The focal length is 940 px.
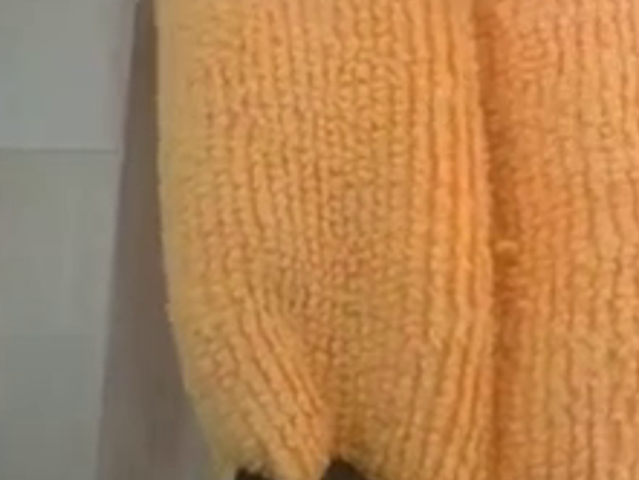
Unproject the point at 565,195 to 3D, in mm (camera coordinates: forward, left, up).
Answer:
(125, -30, 5)

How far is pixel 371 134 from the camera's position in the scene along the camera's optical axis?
0.12m

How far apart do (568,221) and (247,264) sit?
4.1 centimetres

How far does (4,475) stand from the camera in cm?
10.7

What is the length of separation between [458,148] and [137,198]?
41 mm

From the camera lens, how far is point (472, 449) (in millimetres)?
109

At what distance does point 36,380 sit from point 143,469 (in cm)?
1.8

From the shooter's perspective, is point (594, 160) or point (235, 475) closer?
point (235, 475)

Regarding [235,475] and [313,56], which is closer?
[235,475]

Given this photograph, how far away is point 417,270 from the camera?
116 millimetres

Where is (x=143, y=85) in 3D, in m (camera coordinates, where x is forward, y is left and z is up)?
(0.128, 0.024, 0.021)

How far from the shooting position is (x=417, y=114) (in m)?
0.12

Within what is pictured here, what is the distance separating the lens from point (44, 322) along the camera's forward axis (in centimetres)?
11.5

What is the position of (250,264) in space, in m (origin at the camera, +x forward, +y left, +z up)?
(0.114, 0.009, -0.003)

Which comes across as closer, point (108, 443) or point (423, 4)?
point (108, 443)

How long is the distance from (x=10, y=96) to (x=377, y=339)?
0.06 m

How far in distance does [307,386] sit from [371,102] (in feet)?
0.13

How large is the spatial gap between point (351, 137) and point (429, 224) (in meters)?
0.01

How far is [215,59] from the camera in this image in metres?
0.12

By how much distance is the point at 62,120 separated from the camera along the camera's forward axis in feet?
0.41

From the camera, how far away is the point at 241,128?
0.12 m
